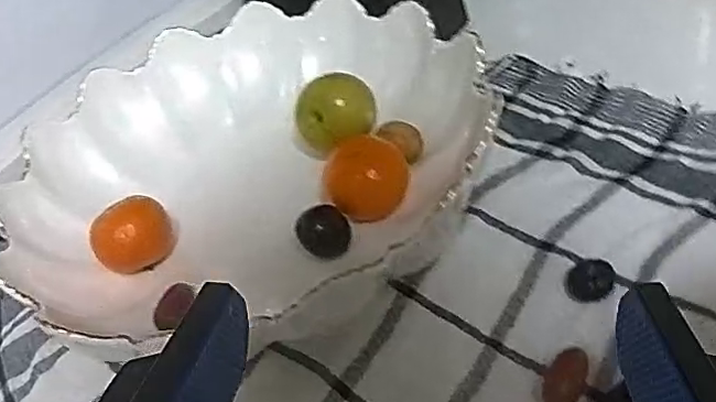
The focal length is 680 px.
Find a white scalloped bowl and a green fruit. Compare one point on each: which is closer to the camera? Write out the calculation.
White scalloped bowl: at (176, 120), depth: about 43.4 cm
Green fruit: at (336, 115), depth: about 38.0 cm
Depths: 38.0 < 43.4
Closer: green fruit
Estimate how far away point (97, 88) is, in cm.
41.1
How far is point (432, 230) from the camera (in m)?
0.273
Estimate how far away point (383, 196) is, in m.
0.342
